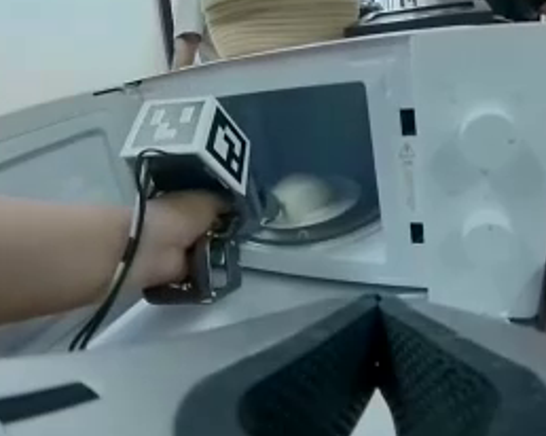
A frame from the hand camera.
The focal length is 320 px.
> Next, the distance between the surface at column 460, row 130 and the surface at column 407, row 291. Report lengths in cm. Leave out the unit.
18.6
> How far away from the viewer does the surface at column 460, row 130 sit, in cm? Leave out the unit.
16.8
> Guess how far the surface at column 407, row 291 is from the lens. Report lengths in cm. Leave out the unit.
30.1
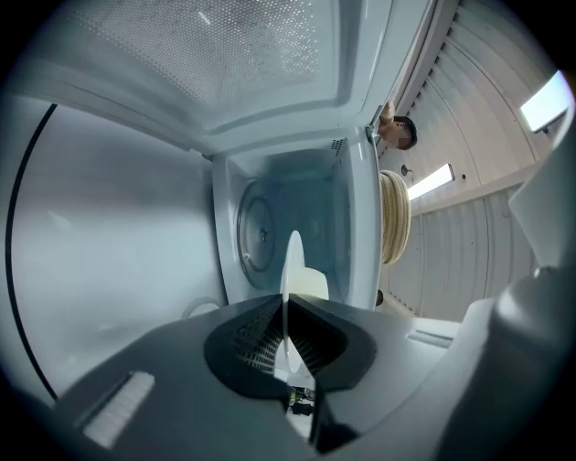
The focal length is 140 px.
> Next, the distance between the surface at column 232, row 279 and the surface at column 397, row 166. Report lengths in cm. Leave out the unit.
365.6
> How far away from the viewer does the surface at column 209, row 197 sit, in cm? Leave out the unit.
21.0
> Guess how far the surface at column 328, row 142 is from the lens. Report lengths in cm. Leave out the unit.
15.7
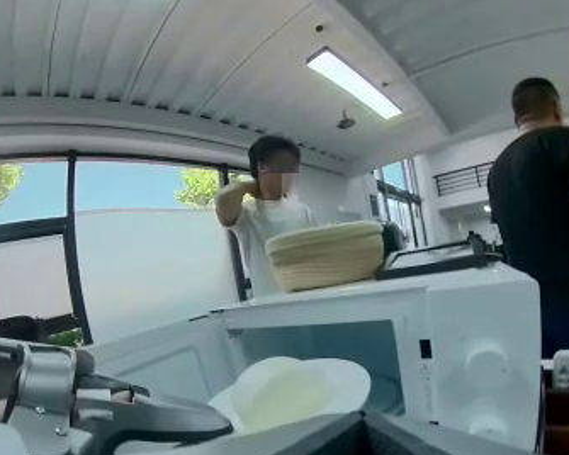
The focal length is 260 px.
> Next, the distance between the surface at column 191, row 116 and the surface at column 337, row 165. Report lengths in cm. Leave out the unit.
227.2
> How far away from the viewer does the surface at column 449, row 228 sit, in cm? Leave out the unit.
391.8
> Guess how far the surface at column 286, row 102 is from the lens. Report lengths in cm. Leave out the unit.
280.0
